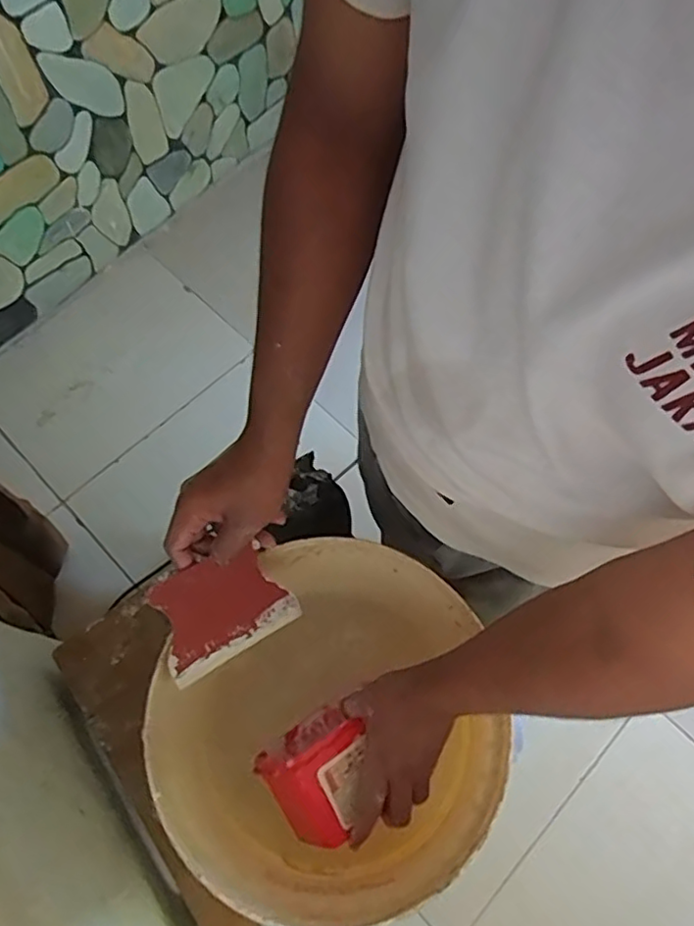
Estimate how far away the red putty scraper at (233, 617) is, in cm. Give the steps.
Opposite edges: (170, 674), (294, 596)
Real size ~ 12.8 cm
Size in the image = sqrt((294 - 170)**2 + (674 - 596)**2) = 146 px
Focal length ~ 620 px
Depth = focal length * real size / size in the image = 620 * 12.8 / 146 = 54.4 cm
